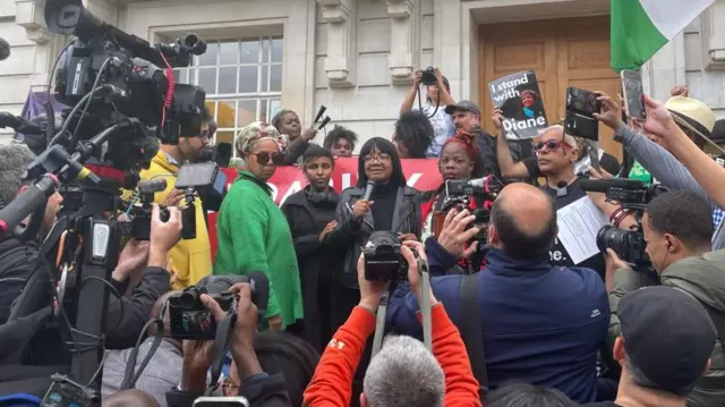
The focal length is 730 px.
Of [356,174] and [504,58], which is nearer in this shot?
[356,174]

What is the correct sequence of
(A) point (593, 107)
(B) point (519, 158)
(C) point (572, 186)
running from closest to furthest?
1. (A) point (593, 107)
2. (C) point (572, 186)
3. (B) point (519, 158)

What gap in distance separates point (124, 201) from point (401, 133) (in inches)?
126

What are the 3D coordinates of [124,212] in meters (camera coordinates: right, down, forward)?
(-0.95, 0.04, 2.90)

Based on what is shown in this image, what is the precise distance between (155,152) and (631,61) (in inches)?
104

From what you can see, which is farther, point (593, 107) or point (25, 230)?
point (593, 107)

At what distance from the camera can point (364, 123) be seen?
28.3 feet

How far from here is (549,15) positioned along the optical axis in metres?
8.58

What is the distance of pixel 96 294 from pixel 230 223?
167 cm

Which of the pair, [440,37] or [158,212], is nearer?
[158,212]

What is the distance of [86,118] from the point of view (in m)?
2.69

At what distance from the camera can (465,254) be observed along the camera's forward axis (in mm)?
2900

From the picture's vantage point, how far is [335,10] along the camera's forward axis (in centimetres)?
866

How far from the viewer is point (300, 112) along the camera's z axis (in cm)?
888

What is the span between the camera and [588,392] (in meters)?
2.51

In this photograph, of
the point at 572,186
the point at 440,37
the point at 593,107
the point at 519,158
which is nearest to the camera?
the point at 593,107

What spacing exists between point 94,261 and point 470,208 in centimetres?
170

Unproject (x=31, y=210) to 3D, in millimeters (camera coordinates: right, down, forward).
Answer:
(-953, 20, 2092)

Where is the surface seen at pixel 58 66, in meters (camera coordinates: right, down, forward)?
(-1.19, -0.54, 2.84)

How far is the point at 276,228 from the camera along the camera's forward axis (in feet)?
13.8

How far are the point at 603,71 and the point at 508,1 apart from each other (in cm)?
139

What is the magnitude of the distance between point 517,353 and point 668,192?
0.88 m

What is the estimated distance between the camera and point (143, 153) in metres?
2.78
